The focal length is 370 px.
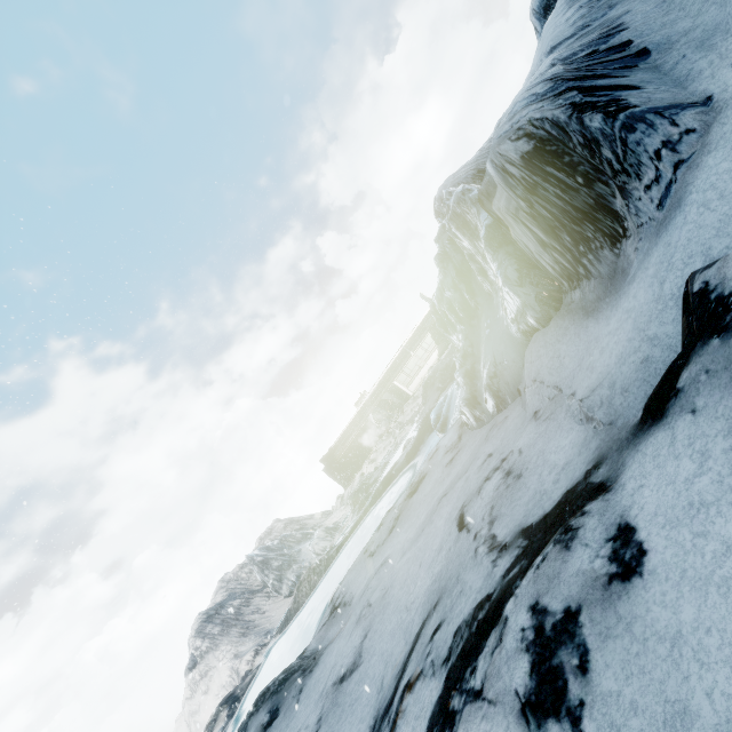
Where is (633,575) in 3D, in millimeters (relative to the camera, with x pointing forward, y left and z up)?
(2256, -1646, -1294)

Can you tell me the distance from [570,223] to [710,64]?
2.07 meters

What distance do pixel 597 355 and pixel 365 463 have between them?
36170mm

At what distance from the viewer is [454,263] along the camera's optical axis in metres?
10.7

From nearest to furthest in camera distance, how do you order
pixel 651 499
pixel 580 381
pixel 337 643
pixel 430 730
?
pixel 651 499 → pixel 430 730 → pixel 580 381 → pixel 337 643

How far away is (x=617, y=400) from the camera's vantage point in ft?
13.0

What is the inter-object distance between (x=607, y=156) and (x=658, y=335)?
254 centimetres

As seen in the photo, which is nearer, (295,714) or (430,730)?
(430,730)

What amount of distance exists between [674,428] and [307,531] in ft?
119

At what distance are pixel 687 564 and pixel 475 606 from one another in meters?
2.26

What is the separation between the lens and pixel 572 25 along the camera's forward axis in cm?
683

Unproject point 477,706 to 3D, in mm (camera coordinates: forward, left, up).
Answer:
(2502, -762, -2326)

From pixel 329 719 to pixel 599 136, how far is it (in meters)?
9.53

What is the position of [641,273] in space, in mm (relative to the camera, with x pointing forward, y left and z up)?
(4445, -3341, 1118)

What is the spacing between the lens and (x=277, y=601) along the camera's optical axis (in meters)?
29.1

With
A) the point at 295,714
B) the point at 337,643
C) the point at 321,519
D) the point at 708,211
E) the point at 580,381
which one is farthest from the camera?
the point at 321,519

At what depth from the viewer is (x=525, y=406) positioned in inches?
285

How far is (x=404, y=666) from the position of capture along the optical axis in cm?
470

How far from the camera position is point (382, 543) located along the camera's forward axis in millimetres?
11117

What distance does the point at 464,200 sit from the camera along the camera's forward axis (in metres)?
8.26

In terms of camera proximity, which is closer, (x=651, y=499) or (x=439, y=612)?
(x=651, y=499)

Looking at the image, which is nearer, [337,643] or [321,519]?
[337,643]

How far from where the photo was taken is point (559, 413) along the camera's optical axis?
5.52 meters
